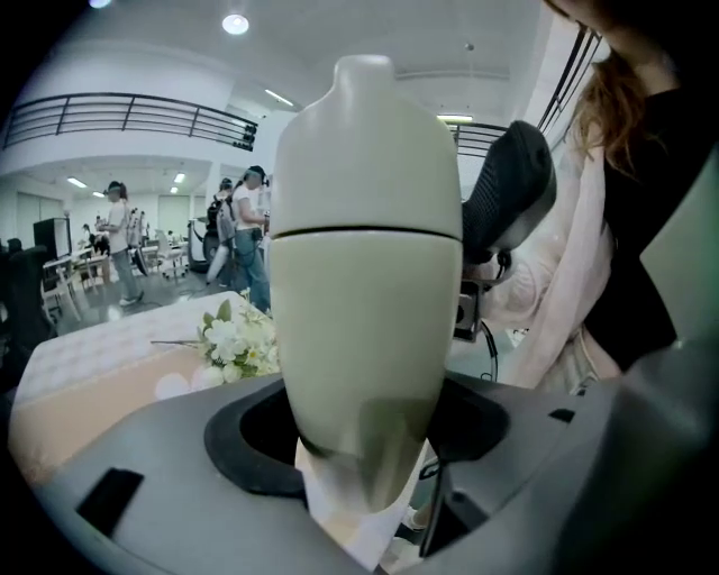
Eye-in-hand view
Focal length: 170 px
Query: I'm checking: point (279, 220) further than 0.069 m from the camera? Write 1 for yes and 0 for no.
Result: 1
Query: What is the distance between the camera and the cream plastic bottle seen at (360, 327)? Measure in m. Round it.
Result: 0.09 m.
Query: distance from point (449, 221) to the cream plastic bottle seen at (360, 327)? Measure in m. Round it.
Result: 0.08 m.
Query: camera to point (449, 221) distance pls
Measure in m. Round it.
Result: 0.09 m.
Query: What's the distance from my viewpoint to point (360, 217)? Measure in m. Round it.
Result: 0.10 m.
